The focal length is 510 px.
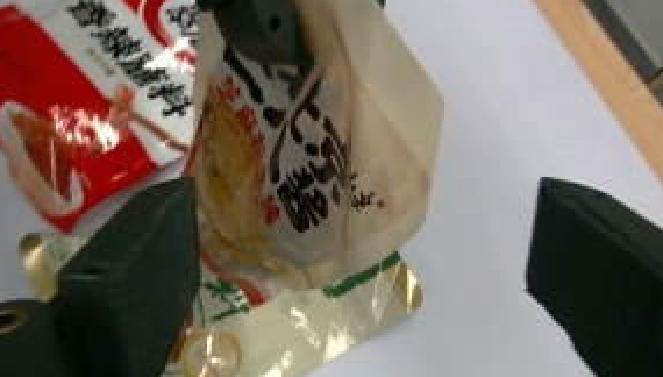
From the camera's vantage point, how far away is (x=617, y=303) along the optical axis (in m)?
0.08

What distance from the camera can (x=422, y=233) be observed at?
31.7 cm

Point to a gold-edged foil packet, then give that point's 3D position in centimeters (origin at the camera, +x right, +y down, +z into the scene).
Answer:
(296,336), at (-1.8, 7.7, 26.6)

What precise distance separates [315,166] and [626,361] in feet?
0.24

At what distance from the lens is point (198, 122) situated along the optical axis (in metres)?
0.16

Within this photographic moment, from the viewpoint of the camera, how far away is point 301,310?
0.27m

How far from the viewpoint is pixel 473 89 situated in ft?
1.26

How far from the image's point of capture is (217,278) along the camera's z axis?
261 mm

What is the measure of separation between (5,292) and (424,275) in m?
0.22

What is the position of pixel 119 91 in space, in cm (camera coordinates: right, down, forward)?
(-12.4, -5.7, 29.2)

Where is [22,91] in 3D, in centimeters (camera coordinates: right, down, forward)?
(-17.3, -5.4, 27.6)

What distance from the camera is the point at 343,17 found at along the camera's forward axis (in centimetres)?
9.3

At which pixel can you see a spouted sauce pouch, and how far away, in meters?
(315, 143), 0.119 meters

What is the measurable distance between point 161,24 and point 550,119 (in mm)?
293

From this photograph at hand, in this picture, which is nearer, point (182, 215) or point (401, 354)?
point (182, 215)

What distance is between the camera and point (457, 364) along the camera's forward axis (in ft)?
0.94

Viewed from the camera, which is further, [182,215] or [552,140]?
[552,140]

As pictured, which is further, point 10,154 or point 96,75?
point 96,75

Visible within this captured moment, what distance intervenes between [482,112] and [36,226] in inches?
11.83
